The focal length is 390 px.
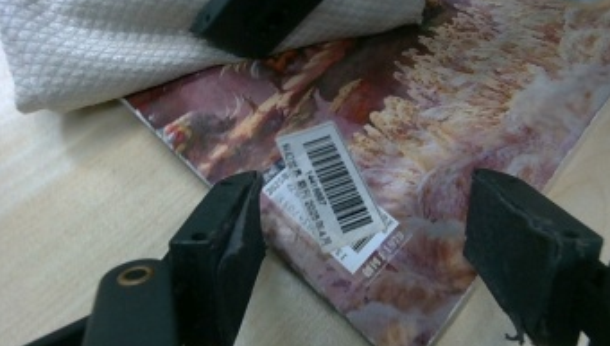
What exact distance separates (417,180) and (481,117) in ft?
0.11

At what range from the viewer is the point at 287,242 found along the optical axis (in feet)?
0.35

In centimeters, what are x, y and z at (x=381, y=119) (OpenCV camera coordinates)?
(2.5, -1.7, 12.4)

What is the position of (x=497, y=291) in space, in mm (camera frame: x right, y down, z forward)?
(40, 25, 78)

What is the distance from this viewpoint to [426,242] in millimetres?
104

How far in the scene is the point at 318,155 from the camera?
0.390ft

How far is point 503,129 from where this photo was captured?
0.12m

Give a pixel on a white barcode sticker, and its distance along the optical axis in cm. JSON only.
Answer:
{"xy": [334, 185], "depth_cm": 11.4}

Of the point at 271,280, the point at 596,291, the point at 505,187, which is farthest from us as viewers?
the point at 271,280

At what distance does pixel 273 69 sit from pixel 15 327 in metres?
0.10

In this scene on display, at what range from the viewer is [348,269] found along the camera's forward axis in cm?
10.2

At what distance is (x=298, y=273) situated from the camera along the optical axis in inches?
4.25

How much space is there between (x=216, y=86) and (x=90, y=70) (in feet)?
0.12

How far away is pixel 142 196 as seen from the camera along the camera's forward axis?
0.12 m

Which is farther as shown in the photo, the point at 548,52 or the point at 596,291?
the point at 548,52

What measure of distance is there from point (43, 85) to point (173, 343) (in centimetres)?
10.2

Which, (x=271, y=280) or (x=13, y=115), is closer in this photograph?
(x=271, y=280)

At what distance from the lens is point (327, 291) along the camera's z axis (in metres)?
0.10
